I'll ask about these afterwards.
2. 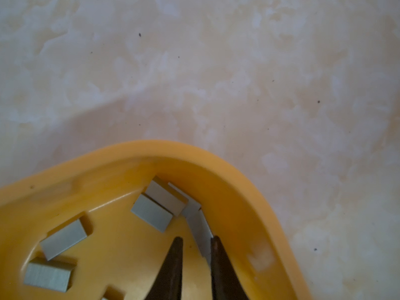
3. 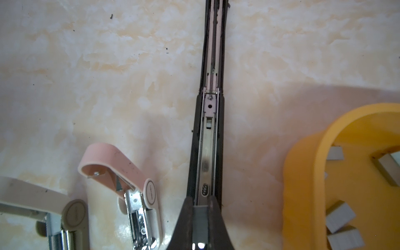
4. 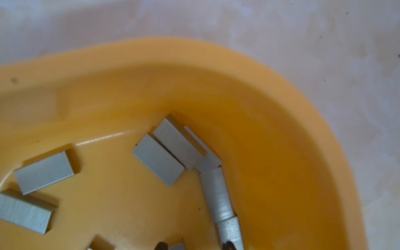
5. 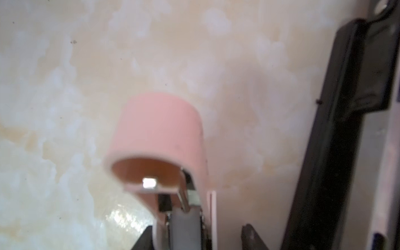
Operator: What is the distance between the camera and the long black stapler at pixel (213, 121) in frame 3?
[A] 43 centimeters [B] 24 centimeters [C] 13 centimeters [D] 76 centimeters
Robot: C
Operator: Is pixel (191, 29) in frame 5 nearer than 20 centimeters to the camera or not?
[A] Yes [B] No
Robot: A
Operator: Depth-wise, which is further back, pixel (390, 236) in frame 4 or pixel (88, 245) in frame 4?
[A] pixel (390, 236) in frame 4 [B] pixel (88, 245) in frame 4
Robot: A
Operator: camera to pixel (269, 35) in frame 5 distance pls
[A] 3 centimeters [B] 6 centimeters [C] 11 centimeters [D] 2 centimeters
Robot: C
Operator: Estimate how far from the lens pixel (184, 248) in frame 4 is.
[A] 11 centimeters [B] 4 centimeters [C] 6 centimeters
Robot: A
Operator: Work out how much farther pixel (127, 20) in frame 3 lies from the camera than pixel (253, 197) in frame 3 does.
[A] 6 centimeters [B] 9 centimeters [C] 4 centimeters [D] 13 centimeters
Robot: A
